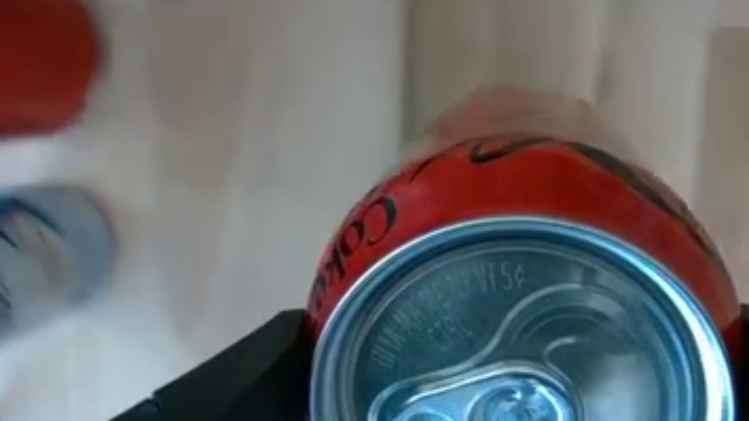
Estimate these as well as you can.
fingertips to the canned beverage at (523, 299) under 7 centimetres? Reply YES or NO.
YES

